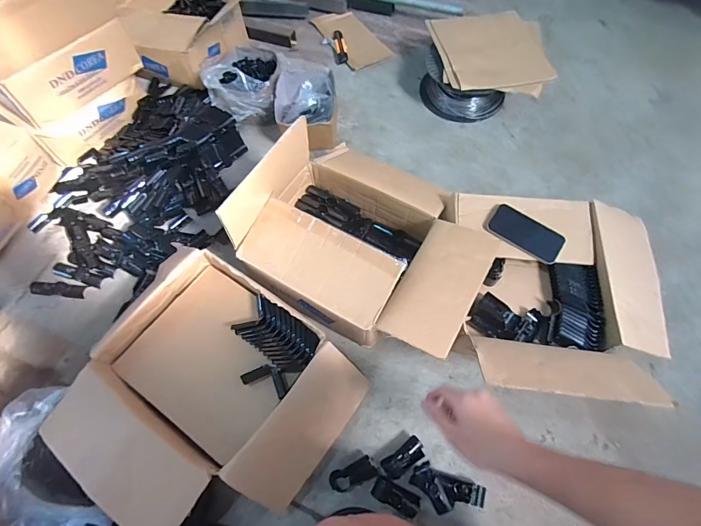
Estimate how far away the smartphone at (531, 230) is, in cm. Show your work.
Edges: (492, 214), (559, 252)
True size parallel to the image plane ≈ 15.7 cm
Apparent size = sqrt((559 - 492)^2 + (252 - 214)^2) = 77 px
Focal length ≈ 380 px
Distance = focal length * true size / apparent size = 380 * 15.7 / 77 = 77.5 cm
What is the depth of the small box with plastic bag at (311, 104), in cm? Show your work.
Edges: (311, 66), (311, 150)
True size parallel to the image plane ≈ 22.8 cm
Apparent size = 150 - 66 = 84 px
Distance = focal length * true size / apparent size = 380 * 22.8 / 84 = 103.1 cm
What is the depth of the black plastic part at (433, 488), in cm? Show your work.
Edges: (415, 466), (449, 512)
True size parallel to the image plane ≈ 10.0 cm
Apparent size = sqrt((449 - 415)^2 + (512 - 466)^2) = 57 px
Distance = focal length * true size / apparent size = 380 * 10.0 / 57 = 66.7 cm
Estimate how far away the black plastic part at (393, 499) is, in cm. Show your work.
Edges: (374, 482), (418, 511)
True size parallel to the image plane ≈ 9.3 cm
Apparent size = sqrt((418 - 374)^2 + (511 - 482)^2) = 53 px
Distance = focal length * true size / apparent size = 380 * 9.3 / 53 = 66.7 cm
